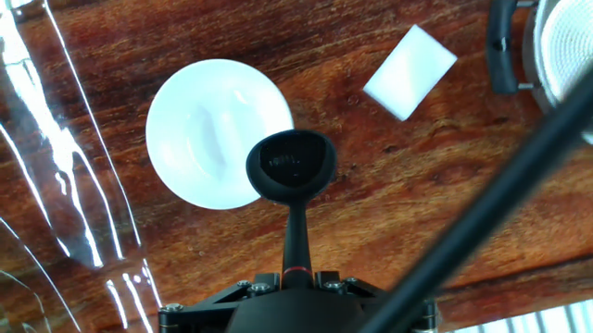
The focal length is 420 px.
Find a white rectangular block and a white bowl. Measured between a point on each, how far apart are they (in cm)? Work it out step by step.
White rectangular block: pixel (419, 61), depth ≈ 53.7 cm
White bowl: pixel (219, 107), depth ≈ 58.0 cm
Gap in the image plane ≈ 27.0 cm
Depth gap = 58.0 − 53.7 = 4.3 cm
Straight-line distance = √(gap in the image plane² + depth gap²) = √(27.0² + 4.3²) = 27.3 cm
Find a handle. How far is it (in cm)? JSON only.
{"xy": [503, 79], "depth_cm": 45.8}
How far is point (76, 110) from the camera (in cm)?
60.8
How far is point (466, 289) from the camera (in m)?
0.587
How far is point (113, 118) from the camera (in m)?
0.605
